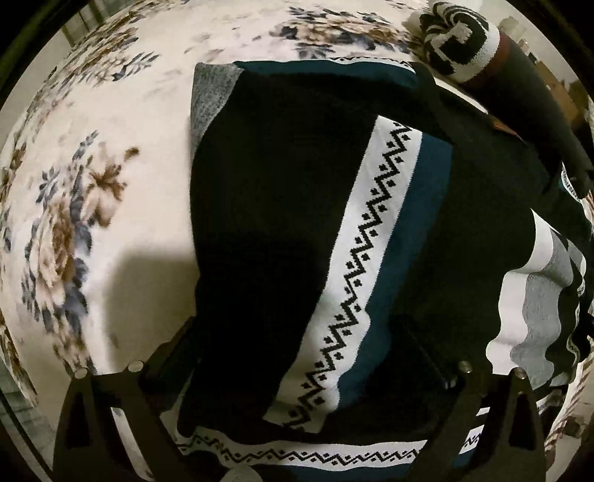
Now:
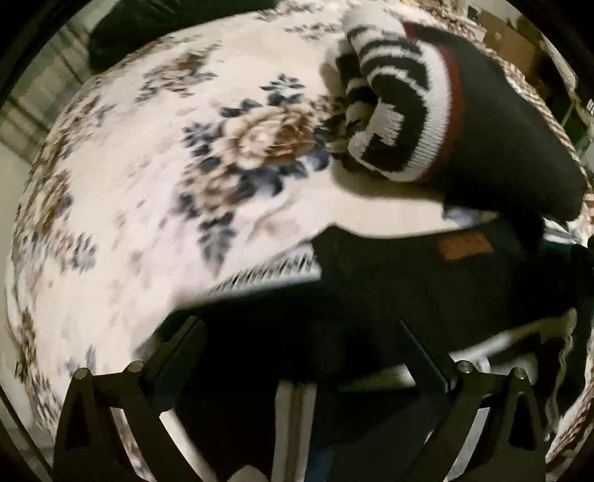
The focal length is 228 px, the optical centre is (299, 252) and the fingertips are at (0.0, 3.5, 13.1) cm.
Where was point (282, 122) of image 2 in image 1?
[374, 28]
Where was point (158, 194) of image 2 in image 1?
[257, 26]
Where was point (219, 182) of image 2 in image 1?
[324, 29]
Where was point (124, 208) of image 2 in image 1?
[211, 31]
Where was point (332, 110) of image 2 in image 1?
[411, 39]
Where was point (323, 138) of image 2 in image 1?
[406, 46]
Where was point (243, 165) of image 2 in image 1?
[345, 29]
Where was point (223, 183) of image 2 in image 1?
[327, 31]
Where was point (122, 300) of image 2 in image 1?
[179, 78]
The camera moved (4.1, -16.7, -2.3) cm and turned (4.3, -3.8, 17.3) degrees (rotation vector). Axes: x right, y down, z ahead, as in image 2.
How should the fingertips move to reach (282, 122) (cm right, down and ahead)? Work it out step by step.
Same point in image 1: (374, 28)
Lens distortion: too large to triangulate
Estimated depth ~ 22.1 cm
Right of the camera ~ -1.9 cm
Down from the camera ~ -14.3 cm
From the fingertips = (right, down, depth) - fingertips = (-1.9, -14.3, 22.1) - (0.0, 3.5, 13.1) = (-1.9, -17.8, 9.0) cm
Between the fingers? no
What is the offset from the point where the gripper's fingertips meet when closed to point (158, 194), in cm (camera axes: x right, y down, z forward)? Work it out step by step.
Same point in image 1: (257, 26)
Lens distortion: too large to triangulate
Estimated depth ~ 21.3 cm
Right of the camera ~ -15.8 cm
Down from the camera ~ -6.5 cm
From the fingertips = (right, down, depth) - fingertips = (-15.8, -6.5, 21.3) - (0.0, 3.5, 13.1) = (-15.8, -10.0, 8.2) cm
Between the fingers? no
